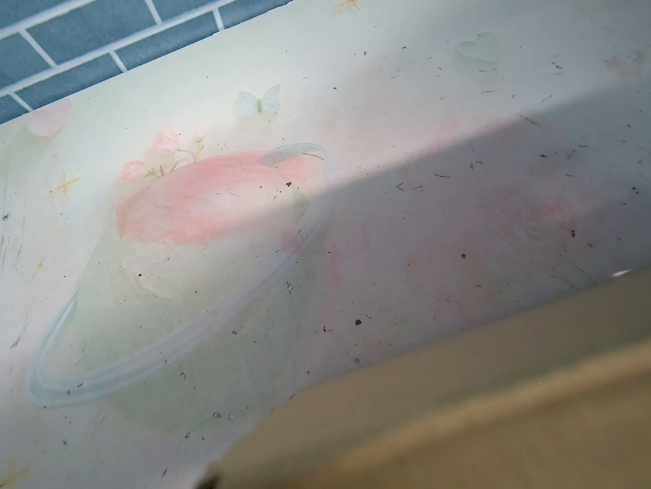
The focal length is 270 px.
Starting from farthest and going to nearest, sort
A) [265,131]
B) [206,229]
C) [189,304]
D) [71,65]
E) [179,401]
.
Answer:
[71,65], [265,131], [206,229], [189,304], [179,401]

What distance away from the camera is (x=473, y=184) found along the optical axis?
21.7 cm

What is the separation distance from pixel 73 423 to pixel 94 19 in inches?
14.03

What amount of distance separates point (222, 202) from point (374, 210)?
122 mm

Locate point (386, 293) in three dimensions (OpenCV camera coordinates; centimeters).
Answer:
(3.9, 3.2, 18.7)

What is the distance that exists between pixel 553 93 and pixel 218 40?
31.1cm

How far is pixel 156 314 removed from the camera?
18.6 cm

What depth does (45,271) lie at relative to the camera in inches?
7.98

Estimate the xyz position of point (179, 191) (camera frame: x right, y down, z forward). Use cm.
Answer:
(-12.8, -4.2, 22.7)

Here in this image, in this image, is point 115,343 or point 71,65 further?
point 71,65

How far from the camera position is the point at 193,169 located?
235 mm

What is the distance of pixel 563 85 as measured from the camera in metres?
0.25

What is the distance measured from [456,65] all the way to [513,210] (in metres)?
0.13

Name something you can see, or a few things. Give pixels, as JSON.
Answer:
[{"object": "paper box", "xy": [505, 423]}]

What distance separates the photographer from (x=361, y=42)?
284mm

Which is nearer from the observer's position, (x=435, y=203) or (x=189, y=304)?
(x=189, y=304)

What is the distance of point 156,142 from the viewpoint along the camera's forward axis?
0.25 meters

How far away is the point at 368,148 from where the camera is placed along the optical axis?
0.23 meters
